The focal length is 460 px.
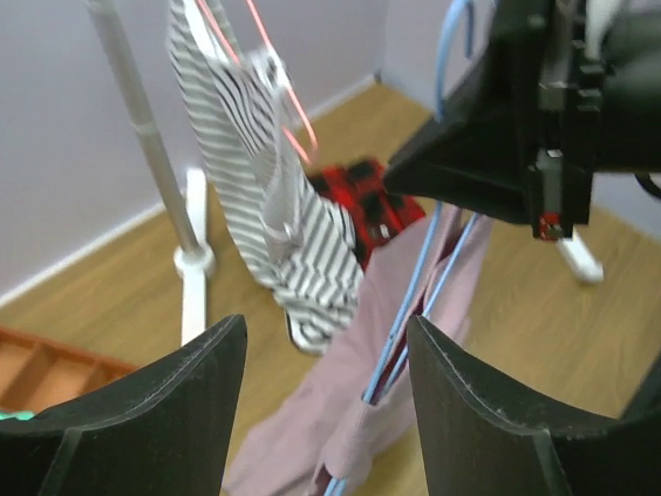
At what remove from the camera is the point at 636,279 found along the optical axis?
677mm

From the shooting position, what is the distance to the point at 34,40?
0.531 metres

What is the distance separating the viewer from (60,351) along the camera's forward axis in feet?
1.900

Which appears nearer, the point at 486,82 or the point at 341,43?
the point at 486,82

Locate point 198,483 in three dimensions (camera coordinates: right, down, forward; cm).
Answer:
(-2.9, 5.2, 9.9)

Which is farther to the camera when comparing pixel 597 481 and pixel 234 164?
pixel 234 164

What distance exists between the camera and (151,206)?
2.538 feet

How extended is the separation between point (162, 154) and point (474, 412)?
20.41 inches

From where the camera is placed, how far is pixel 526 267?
692 millimetres

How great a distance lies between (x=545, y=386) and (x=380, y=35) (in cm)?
72.8

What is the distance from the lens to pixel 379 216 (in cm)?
72.7

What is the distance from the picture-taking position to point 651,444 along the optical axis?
3.5cm

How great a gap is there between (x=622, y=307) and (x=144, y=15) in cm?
76.8

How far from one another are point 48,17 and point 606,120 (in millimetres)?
597

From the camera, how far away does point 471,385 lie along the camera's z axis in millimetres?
85

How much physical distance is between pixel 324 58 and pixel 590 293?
0.609 metres

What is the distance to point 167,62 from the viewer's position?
2.160 feet

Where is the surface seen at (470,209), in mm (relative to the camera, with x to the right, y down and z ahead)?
(69, -19, 226)

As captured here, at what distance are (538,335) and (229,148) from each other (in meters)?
0.494

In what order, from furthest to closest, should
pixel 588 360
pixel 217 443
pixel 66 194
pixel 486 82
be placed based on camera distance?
pixel 66 194, pixel 588 360, pixel 486 82, pixel 217 443

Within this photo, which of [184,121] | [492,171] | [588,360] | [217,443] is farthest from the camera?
[184,121]

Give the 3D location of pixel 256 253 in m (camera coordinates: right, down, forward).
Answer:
(-0.104, 0.009, 0.650)
